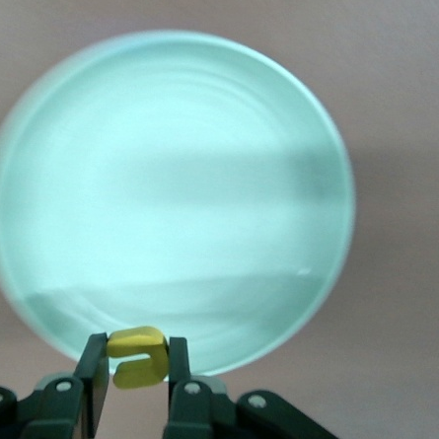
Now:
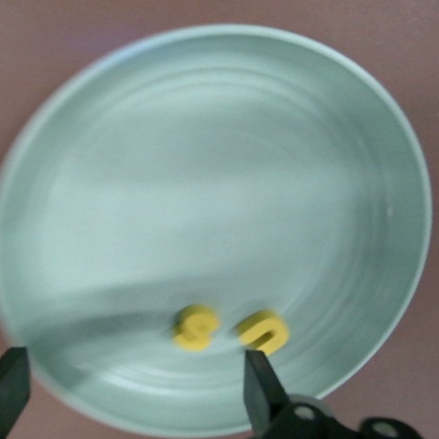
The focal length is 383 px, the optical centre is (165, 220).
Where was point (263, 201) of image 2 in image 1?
[218, 180]
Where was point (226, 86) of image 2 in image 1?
[188, 82]
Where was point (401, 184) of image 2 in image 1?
[329, 173]
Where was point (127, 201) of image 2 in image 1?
[105, 170]
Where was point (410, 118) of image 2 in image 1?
[344, 122]
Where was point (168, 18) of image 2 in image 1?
[146, 26]
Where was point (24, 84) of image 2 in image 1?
[30, 69]
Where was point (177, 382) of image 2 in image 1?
hidden
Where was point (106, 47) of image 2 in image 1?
[96, 45]
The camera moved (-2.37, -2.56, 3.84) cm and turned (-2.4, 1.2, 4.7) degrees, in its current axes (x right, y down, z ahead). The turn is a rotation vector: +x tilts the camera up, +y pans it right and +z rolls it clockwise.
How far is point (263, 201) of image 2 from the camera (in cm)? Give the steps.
In image 1: (218, 180)
Lens distortion: small
Without the rotation = (218, 180) rotated by (2.4, -1.2, -4.7) degrees = (206, 160)
Parallax in x = 206 - 263 = -57 px
Pixels from centre = 206 - 165 = 41 px
Depth = (focal length · move right - pixels from centre · move ahead) / parallax = (383 · (-2.37) - 41 · 3.84) / (-57) = (-907.71 - 157.44) / (-57) = -1065.15 / (-57) = 18.7 cm
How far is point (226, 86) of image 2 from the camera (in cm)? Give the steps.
In image 1: (188, 82)
Lens distortion: small
Without the rotation = (188, 82) rotated by (2.4, -1.2, -4.7) degrees = (168, 63)
Parallax in x = 168 - 226 = -58 px
Pixels from centre = 168 - 165 = 3 px
Depth = (focal length · move right - pixels from centre · move ahead) / parallax = (383 · (-2.37) - 3 · 3.84) / (-58) = (-907.71 - 11.52) / (-58) = -919.23 / (-58) = 15.8 cm
